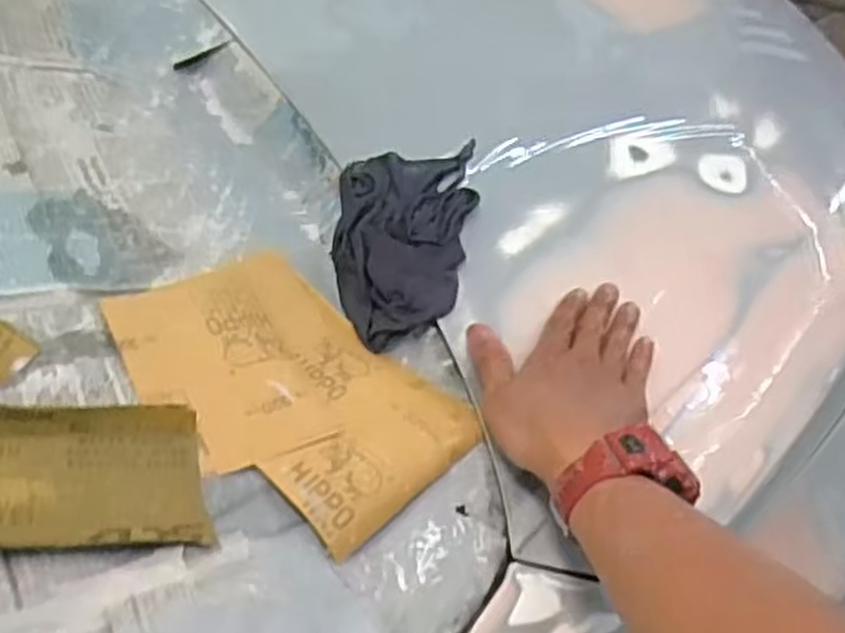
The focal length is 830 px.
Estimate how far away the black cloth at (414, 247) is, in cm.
63.7
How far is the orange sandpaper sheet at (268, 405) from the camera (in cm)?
55.0
